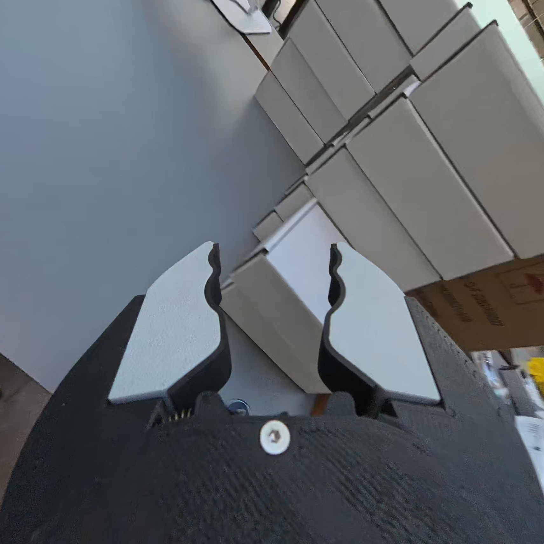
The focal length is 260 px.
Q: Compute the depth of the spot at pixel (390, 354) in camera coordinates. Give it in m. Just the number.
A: 0.071
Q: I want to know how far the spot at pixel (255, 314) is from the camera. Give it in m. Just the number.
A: 0.250
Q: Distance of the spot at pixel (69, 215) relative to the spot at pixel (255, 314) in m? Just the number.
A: 0.184
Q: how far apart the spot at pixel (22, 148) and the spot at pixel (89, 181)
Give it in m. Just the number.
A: 0.051
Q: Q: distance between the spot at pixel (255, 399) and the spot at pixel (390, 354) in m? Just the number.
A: 0.225
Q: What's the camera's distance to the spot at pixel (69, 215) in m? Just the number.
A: 0.219
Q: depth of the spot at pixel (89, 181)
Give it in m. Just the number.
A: 0.236
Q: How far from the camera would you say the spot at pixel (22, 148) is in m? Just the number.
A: 0.213
